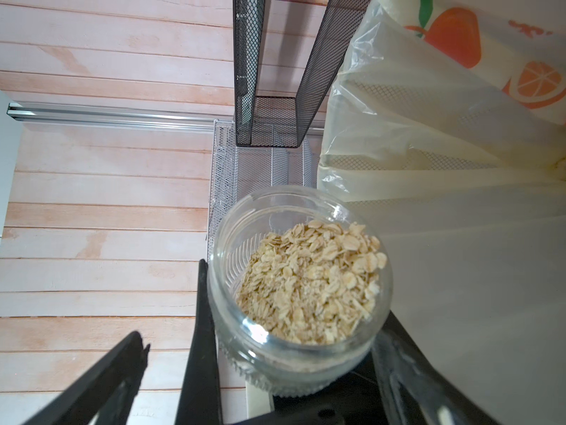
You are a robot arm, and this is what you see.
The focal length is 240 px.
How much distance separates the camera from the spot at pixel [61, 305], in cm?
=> 49.6cm
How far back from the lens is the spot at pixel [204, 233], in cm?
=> 57.8cm
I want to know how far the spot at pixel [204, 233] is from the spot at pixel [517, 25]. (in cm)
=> 56.4cm
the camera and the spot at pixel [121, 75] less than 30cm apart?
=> no
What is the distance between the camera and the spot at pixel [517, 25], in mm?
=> 164mm
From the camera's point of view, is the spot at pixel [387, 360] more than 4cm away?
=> yes
